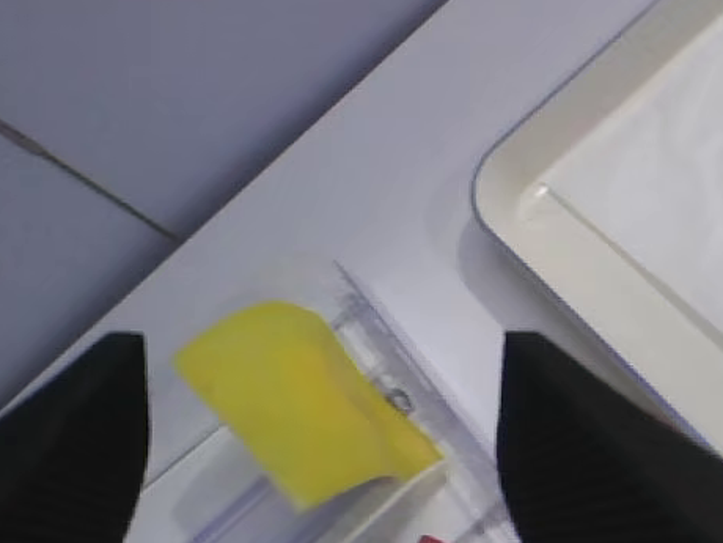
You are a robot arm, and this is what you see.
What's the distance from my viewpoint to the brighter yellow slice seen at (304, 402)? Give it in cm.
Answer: About 26.3 centimeters from the camera.
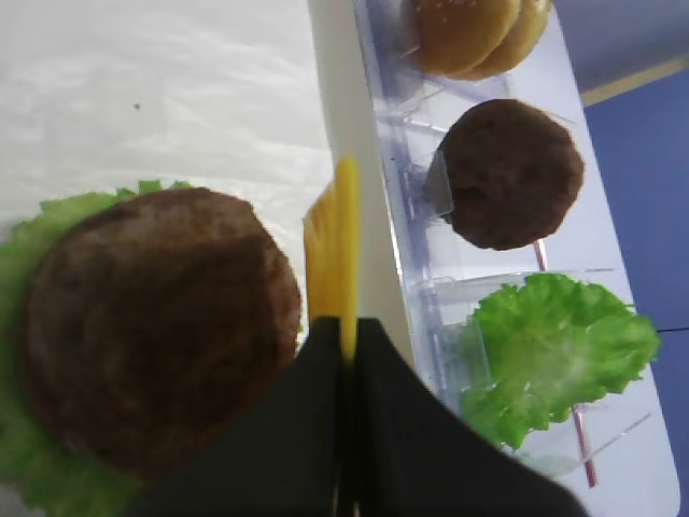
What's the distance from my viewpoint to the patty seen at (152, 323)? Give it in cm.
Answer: About 15.7 centimeters from the camera.
